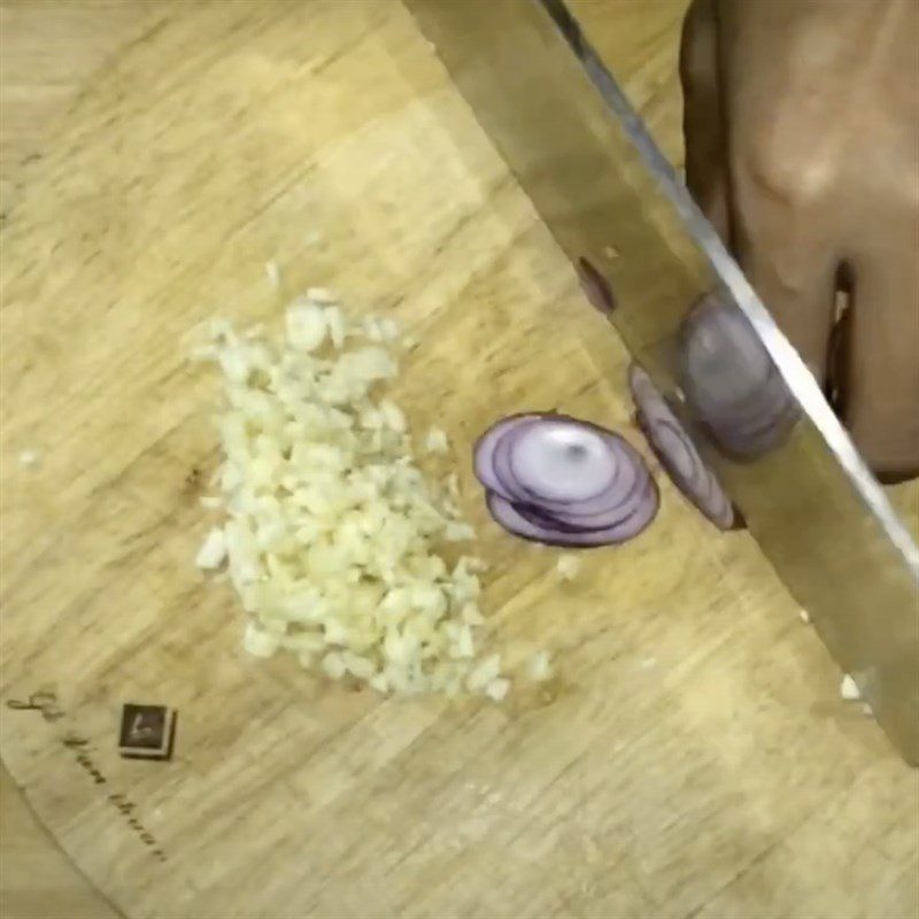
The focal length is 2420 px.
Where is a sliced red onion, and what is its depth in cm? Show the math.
Location: (564, 479)
Edges: (477, 454), (656, 509)
Apparent size = sqrt((656 - 477)**2 + (509 - 454)**2) = 187 px
Real size ~ 3.5 cm
Distance from the camera = focal length * real size / apparent size = 2420 * 3.5 / 187 = 45.3 cm
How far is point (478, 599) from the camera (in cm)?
44.8
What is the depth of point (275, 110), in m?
0.468
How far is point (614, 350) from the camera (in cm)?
46.3
